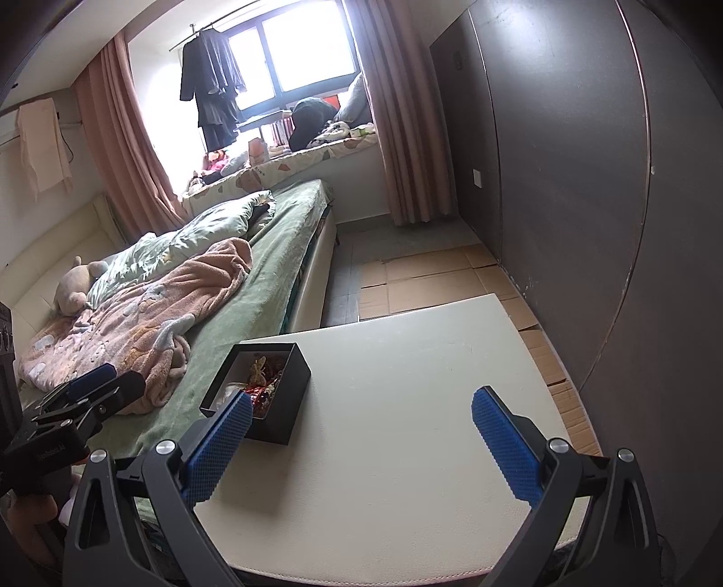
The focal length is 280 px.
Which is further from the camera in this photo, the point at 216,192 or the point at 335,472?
the point at 216,192

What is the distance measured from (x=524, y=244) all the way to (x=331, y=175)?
1270mm

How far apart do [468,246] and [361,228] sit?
0.78m

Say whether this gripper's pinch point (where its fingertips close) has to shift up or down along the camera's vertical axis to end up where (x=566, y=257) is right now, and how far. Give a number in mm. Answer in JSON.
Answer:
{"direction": "up", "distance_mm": 185}

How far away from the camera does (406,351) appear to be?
1.203ft

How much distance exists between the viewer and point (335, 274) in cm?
152.4

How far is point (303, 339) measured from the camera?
438 mm

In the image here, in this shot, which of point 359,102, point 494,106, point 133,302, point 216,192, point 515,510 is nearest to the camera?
point 515,510

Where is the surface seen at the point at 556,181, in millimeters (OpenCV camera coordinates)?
(552, -361, 583)

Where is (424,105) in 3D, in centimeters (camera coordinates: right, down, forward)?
(36.5, -116.7, 125.3)

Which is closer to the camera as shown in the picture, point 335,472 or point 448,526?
point 448,526

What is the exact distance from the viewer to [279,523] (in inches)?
8.35

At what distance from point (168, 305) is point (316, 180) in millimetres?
1255

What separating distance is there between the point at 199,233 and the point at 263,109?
212.4cm

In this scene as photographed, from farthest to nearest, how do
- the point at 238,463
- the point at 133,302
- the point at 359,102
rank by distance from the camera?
the point at 359,102 > the point at 133,302 > the point at 238,463

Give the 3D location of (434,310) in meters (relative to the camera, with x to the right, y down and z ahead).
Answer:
(0.113, 0.003, 0.417)

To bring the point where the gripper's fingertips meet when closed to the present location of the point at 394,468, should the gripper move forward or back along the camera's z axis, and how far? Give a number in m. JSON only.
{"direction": "forward", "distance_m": 0.116}

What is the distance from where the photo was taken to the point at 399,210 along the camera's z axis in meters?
1.65

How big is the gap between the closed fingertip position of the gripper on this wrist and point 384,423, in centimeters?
18.7

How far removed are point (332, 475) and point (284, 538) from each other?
0.09 metres

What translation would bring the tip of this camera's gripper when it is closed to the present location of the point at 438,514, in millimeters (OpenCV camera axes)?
(69, 151, 66)

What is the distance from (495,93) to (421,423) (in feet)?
3.62

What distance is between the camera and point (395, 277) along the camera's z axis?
1.36 m

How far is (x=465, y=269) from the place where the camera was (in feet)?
4.15

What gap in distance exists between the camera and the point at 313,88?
200.3 cm

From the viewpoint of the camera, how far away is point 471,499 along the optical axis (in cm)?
19.7

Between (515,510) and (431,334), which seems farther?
(431,334)
